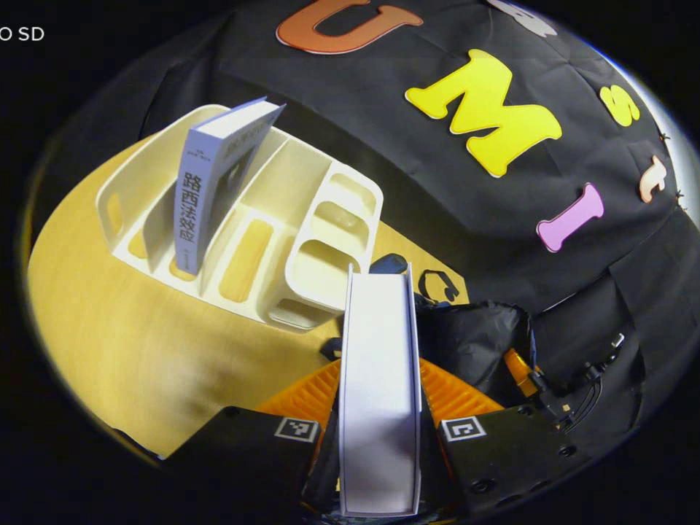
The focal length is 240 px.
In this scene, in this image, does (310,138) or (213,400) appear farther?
(310,138)

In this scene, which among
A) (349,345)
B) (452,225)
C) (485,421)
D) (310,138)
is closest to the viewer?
(485,421)

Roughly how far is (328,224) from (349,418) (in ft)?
0.895

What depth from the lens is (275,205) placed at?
15.65 inches

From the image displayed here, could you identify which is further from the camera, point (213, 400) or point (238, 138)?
point (213, 400)

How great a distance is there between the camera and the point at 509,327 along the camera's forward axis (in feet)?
0.954

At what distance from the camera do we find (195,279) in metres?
0.290

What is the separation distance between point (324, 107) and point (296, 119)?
0.075 meters

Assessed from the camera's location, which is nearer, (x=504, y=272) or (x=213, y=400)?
(x=213, y=400)

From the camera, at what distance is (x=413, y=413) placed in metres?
0.085

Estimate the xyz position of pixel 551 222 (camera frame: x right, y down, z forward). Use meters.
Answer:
(0.587, -0.143, 0.478)

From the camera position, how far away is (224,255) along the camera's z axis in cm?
33.9

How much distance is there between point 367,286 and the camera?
14.6 centimetres

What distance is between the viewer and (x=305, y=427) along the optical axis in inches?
2.43

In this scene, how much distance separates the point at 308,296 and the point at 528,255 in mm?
702

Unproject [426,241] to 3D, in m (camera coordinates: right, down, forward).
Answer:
(0.242, -0.076, 0.705)

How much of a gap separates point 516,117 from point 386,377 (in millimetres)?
640

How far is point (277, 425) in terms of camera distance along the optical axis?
6.1 cm

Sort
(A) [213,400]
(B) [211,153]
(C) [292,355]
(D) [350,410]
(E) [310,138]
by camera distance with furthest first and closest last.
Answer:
(E) [310,138] > (C) [292,355] > (A) [213,400] > (B) [211,153] > (D) [350,410]

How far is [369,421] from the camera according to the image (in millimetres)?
85

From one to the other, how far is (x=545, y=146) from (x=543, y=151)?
0.063ft

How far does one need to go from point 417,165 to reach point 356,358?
0.546 metres

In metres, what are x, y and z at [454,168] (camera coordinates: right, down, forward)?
(0.255, -0.275, 0.494)
